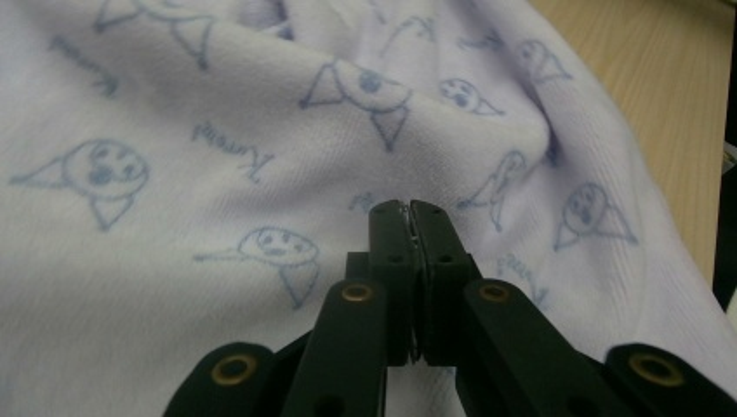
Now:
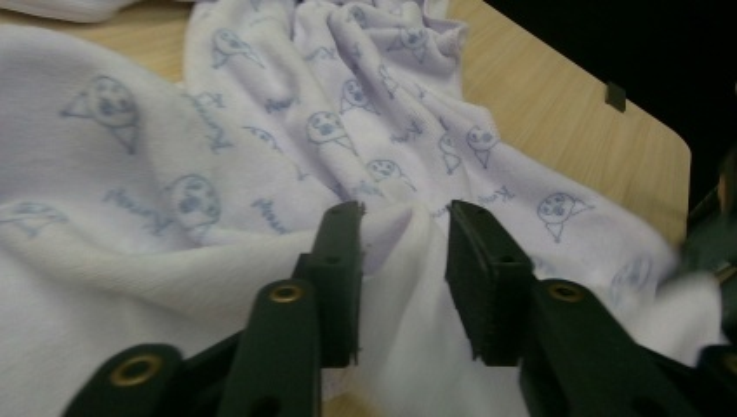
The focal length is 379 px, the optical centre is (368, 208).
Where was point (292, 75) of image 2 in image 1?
out of view
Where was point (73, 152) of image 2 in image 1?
out of view
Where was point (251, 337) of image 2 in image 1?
on the gripper
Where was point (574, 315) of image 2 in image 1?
on the gripper
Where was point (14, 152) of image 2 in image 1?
out of view
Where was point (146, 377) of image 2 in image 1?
on the gripper
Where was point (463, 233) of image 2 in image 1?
on the gripper
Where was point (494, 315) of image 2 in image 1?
on the gripper
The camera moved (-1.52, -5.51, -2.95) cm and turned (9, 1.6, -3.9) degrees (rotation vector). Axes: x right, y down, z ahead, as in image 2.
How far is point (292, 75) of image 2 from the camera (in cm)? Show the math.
Same point in image 1: out of view, so can't triangulate
Estimated depth ~ 22.1 cm
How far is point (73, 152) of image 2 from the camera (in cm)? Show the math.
Same point in image 1: out of view, so can't triangulate
Estimated depth ~ 14.0 cm
